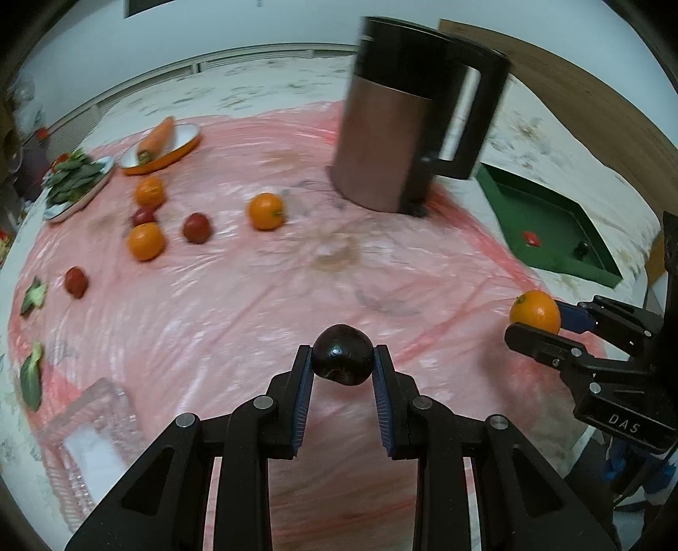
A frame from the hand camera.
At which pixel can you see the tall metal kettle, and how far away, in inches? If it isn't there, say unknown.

[398, 123], 8.9 in

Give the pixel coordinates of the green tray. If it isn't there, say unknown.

[551, 221]

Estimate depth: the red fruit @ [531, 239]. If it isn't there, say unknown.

roughly 11.0 in

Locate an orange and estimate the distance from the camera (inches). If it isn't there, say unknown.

[535, 312], 4.8 in

